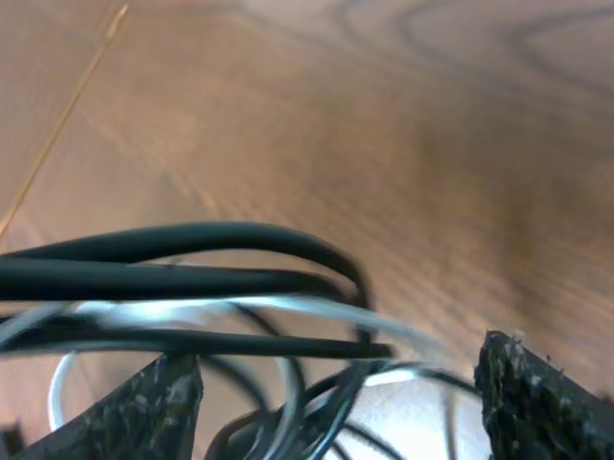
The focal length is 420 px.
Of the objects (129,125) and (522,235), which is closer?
(522,235)

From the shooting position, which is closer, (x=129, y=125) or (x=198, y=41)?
(x=198, y=41)

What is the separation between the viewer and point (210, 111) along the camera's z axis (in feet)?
1.695

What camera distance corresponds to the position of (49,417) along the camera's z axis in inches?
20.92

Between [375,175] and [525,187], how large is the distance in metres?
0.118

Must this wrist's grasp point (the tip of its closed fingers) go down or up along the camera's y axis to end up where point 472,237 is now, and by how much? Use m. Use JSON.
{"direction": "up", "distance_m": 0.030}

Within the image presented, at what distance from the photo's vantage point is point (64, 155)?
73.5 centimetres

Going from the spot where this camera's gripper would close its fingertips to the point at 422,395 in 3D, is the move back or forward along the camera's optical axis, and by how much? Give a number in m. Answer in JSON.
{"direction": "forward", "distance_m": 0.180}

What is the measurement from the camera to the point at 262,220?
0.411 meters

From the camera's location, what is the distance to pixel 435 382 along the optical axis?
272 mm

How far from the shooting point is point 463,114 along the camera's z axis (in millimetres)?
314

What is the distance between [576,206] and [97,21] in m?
0.820

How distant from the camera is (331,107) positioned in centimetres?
39.9

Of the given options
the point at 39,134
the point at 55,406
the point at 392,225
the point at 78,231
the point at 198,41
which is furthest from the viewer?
the point at 39,134

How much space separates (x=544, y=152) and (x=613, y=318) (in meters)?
0.114

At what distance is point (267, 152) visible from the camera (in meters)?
0.433

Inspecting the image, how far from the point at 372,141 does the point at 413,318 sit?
0.515 ft

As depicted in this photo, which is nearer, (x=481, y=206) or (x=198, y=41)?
(x=481, y=206)

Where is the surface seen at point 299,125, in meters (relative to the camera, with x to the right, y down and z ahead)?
(-0.006, -0.105, 0.418)

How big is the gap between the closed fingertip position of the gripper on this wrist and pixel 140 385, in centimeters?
4.1

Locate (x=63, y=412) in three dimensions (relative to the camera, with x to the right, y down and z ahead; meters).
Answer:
(-0.293, 0.220, 0.516)

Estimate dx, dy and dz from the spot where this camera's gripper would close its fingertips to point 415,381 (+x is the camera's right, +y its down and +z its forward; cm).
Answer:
(6.9, 6.9, 18.6)

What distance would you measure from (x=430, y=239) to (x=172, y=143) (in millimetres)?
379

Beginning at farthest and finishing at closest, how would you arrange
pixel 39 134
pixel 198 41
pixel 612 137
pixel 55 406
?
1. pixel 39 134
2. pixel 198 41
3. pixel 55 406
4. pixel 612 137

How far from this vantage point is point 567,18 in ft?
0.941

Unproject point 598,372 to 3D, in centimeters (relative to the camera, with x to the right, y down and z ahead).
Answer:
(16.3, 8.0, 22.2)

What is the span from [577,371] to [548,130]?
0.156m
